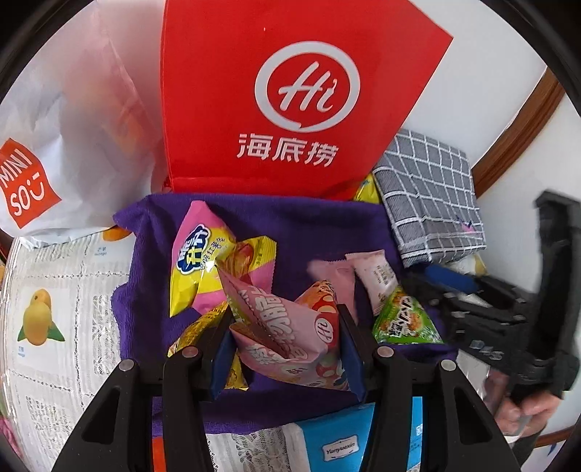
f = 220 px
quick q: the point at column 303, row 407 under 3 inches from the cam?
Answer: no
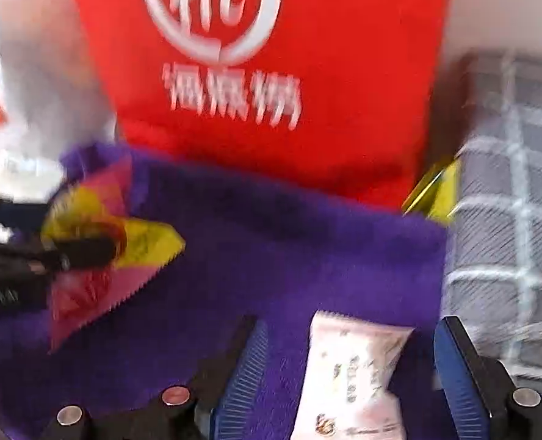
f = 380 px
quick q: the point at column 207, row 392 under 5.5 inches from the cam?
Answer: yes
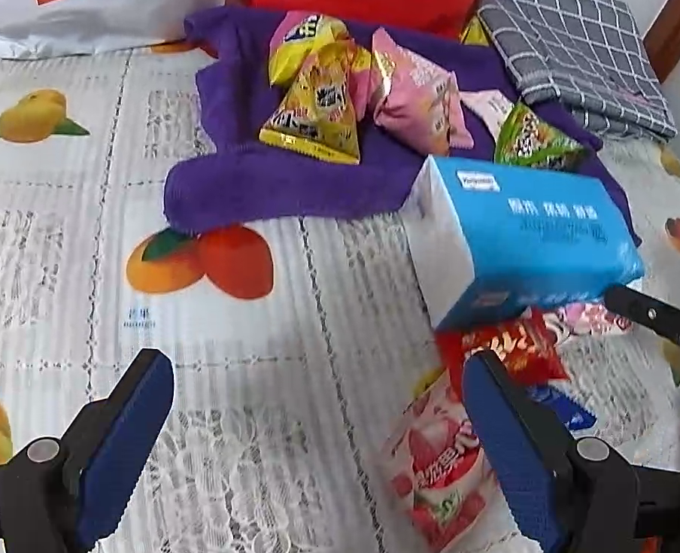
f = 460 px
quick q: the point at column 129, row 40 under 30 inches from the cam?
Answer: yes
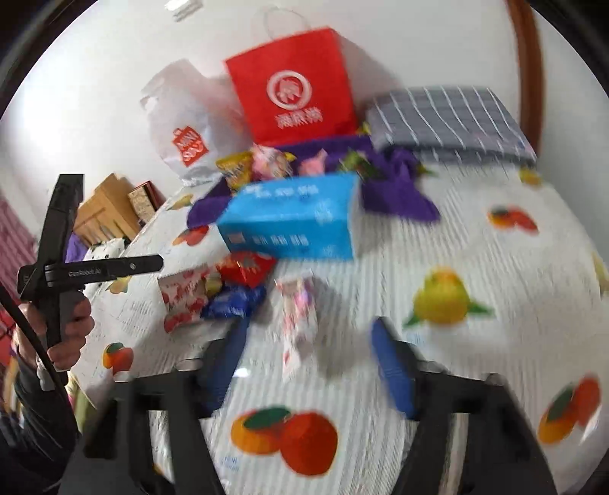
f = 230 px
quick q: the point at column 315, row 430 under 2 inches from the cam?
Answer: no
